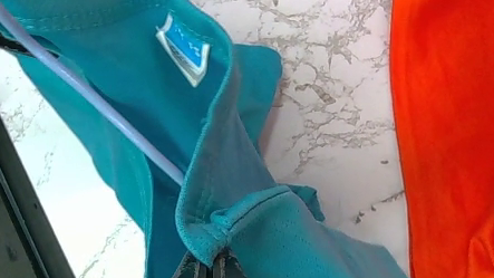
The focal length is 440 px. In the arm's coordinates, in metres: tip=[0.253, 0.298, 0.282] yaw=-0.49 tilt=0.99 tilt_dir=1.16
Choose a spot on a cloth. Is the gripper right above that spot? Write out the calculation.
Cloth: at (482, 51)
Where the gripper would land: (245, 250)
Offset right in the picture ≈ 0.222 m
Offset up in the picture ≈ 0.181 m
Picture right, in the arm's axes = (cos(yaw), sin(yaw)) = (cos(-0.49), sin(-0.49)) = (0.882, -0.471)
Picture up, in the arm's axes = (-sin(yaw), cos(yaw)) = (0.471, 0.882)
Move = offset right × picture right + offset up × picture up = 0.222 × (0.882, -0.471) + 0.181 × (0.471, 0.882) = (0.281, 0.055) m
Target = tip + move = (0.253, 0.298) + (0.281, 0.055) = (0.534, 0.353) m
Distance to move = √(0.281² + 0.055²) = 0.286 m
Lined up (within 0.02 m)? 0.286 ≥ 0.02, so no
